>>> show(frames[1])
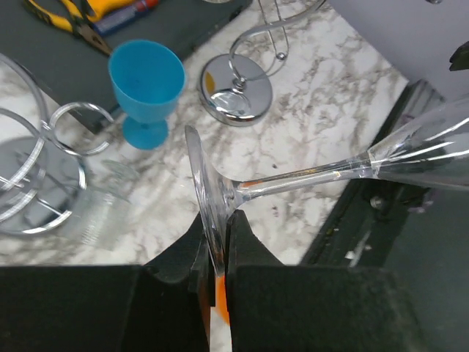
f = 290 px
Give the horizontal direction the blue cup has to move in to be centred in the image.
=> right
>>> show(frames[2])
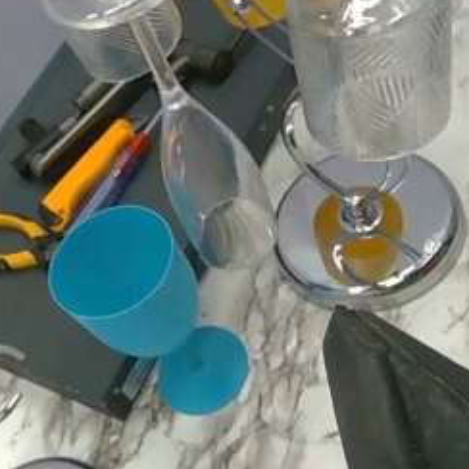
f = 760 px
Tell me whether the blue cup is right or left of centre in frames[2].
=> left
